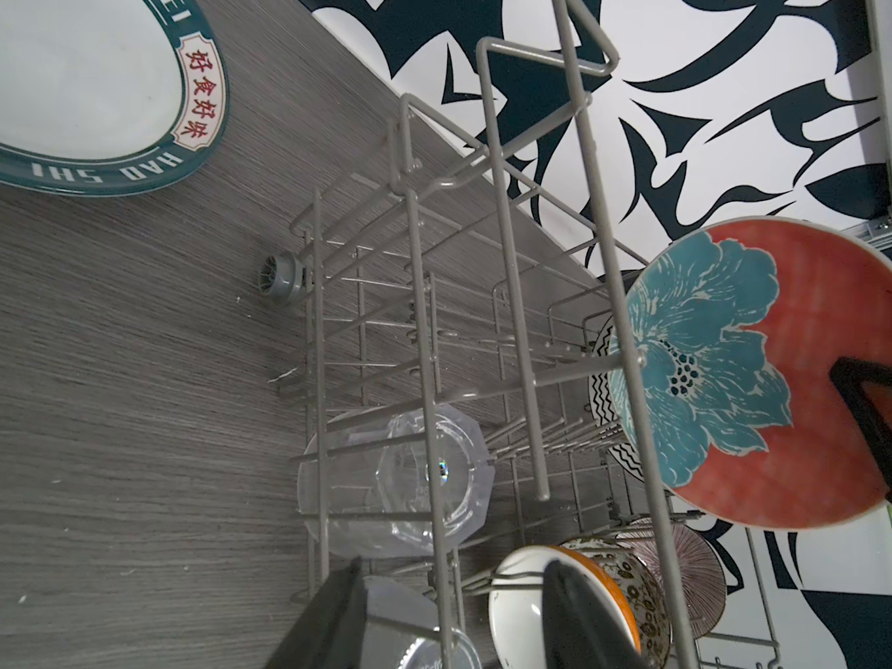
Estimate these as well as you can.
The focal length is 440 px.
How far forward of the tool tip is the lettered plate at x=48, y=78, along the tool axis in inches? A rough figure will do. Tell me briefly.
The lettered plate at x=48, y=78 is 9 inches ahead.
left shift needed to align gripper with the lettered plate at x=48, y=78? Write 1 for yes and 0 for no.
1
